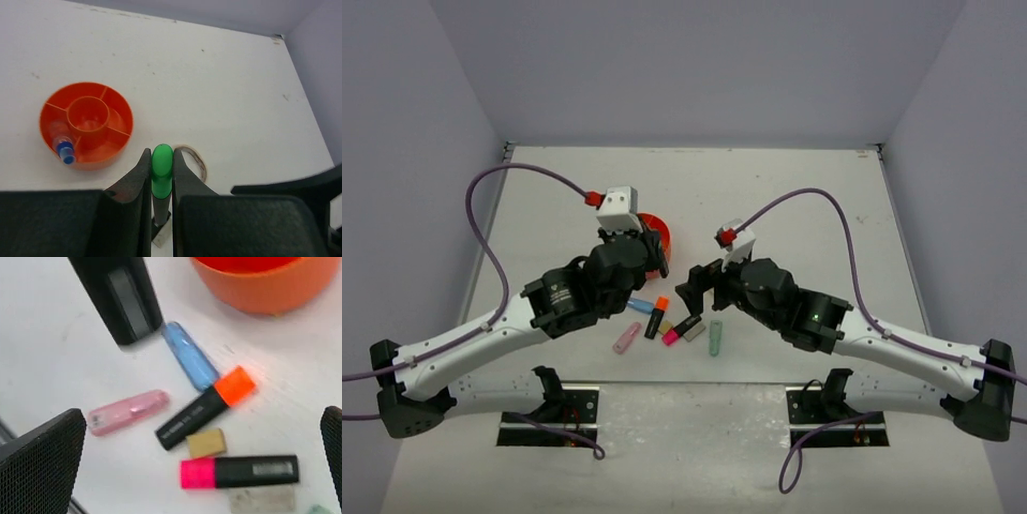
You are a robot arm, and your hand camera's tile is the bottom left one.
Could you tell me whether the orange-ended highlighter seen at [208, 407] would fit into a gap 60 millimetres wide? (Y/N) Y
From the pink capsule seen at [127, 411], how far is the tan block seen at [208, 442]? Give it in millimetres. About 89 millimetres apart.
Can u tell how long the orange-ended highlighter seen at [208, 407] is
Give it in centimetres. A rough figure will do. It's 11 centimetres long.
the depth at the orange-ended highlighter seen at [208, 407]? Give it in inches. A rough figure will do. About 15 inches from the camera.
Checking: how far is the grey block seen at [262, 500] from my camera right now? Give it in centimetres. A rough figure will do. I'd say 34 centimetres.
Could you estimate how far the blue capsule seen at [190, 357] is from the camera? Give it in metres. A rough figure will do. Around 0.40 metres.
